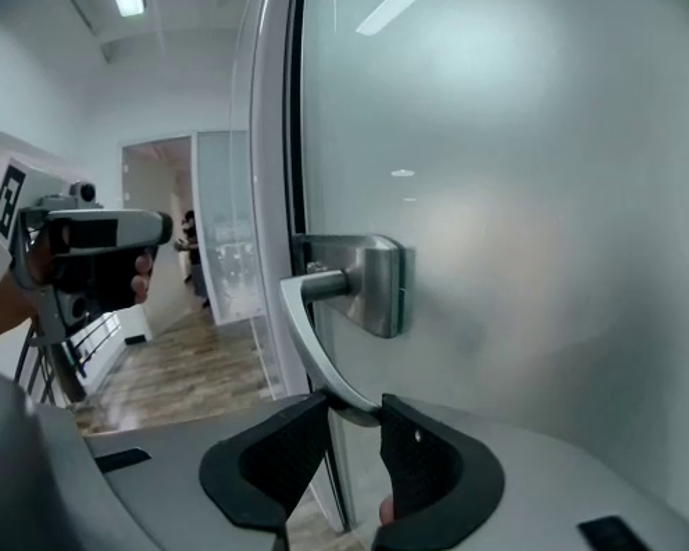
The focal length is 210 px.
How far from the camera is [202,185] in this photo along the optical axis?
6.653 feet

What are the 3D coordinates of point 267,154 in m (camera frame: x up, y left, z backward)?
(0.143, 0.090, -0.224)

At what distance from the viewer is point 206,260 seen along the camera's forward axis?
221.5cm

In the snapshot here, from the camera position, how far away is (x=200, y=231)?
6.981 ft

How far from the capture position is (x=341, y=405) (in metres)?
0.094

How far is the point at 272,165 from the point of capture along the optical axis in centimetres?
22.9

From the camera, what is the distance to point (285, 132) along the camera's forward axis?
0.734 feet

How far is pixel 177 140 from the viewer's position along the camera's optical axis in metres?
1.803

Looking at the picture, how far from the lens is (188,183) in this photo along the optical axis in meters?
1.997

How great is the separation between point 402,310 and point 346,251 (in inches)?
2.56

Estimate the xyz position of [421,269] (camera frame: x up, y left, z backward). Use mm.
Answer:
(4, -46, -120)

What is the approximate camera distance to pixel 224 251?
2.285m

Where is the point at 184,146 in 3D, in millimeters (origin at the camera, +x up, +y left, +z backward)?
(1495, 1801, -1858)
